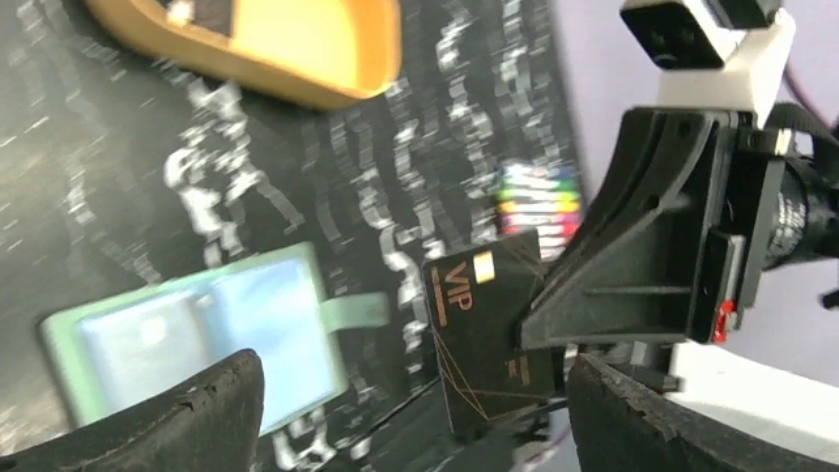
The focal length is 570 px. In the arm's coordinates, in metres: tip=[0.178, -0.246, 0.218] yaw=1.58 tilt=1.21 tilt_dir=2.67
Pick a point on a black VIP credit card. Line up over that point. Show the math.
Black VIP credit card: pixel (484, 280)
Going straight down, the gripper lands at: (104, 355)
Offset right in the image ≈ 0.081 m
Offset up in the image ≈ 0.031 m
Image right, in the arm's axes = (cos(yaw), sin(yaw)) = (cos(1.58), sin(1.58)) = (-0.009, 1.000)
Image up, in the arm's axes = (-sin(yaw), cos(yaw)) = (-1.000, -0.009)
Move = offset right * image right + offset up * image up = 0.081 * (-0.009, 1.000) + 0.031 * (-1.000, -0.009) = (-0.032, 0.081) m
New position = tip + move = (0.178, -0.246) + (-0.032, 0.081) = (0.146, -0.165) m
Length of the move = sqrt((-0.032)^2 + 0.081^2) = 0.087 m
Lined up to begin with (within 0.02 m)? 0.087 >= 0.02, so no
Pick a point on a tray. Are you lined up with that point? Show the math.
Tray: pixel (292, 34)
Going straight down, the gripper lands at: (104, 355)
Offset right in the image ≈ 0.101 m
Offset up in the image ≈ 0.208 m
Image right, in the arm's axes = (cos(yaw), sin(yaw)) = (cos(1.58), sin(1.58)) = (-0.009, 1.000)
Image up, in the arm's axes = (-sin(yaw), cos(yaw)) = (-1.000, -0.009)
Move = offset right * image right + offset up * image up = 0.101 * (-0.009, 1.000) + 0.208 * (-1.000, -0.009) = (-0.209, 0.099) m
New position = tip + move = (0.178, -0.246) + (-0.209, 0.099) = (-0.031, -0.147) m
Length of the move = sqrt((-0.209)^2 + 0.099^2) = 0.231 m
Lined up (within 0.02 m)? 0.231 >= 0.02, so no
